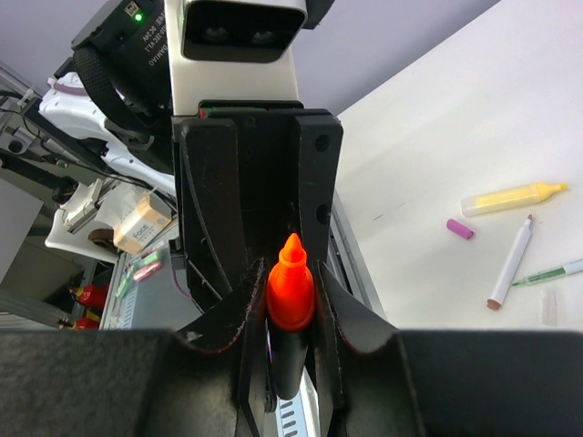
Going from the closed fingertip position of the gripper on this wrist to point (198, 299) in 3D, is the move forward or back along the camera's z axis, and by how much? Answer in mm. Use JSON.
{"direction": "forward", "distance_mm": 42}

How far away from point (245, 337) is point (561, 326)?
0.352m

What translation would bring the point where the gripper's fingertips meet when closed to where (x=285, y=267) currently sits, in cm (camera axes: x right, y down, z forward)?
(-0.1, -0.6, -4.3)

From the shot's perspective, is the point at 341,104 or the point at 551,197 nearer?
the point at 551,197

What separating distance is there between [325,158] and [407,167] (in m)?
0.395

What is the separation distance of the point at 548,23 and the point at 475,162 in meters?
0.251

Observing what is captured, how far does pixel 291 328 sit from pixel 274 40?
0.109m

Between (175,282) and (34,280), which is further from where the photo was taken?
(34,280)

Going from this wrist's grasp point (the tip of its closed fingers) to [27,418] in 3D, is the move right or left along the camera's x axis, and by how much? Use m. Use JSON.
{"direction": "left", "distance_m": 0.021}

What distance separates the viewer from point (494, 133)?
46.3cm

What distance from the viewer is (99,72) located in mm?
190

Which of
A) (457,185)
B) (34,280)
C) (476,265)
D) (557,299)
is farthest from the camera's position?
(34,280)

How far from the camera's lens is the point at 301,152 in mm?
154

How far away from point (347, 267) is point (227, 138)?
1.242 feet

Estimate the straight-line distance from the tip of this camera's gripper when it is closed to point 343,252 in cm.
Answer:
37.0

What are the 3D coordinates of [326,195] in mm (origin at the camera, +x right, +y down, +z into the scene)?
(14, -12, 165)

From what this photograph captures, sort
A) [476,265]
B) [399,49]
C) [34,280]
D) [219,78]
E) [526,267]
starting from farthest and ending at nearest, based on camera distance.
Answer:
[34,280] > [399,49] > [476,265] > [526,267] > [219,78]

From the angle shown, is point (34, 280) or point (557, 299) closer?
point (557, 299)

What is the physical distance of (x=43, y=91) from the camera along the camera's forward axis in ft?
1.960

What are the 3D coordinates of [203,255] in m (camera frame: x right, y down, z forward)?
(-0.046, 0.017, 0.180)

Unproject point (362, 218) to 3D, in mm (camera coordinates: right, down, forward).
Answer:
(98, -5, 522)

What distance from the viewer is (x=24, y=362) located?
32 mm

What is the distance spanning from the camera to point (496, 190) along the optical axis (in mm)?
419

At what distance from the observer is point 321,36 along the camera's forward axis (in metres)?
0.626

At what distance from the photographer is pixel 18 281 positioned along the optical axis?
6.839 ft

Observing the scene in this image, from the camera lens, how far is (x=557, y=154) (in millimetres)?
399

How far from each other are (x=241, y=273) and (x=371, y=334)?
8.8cm
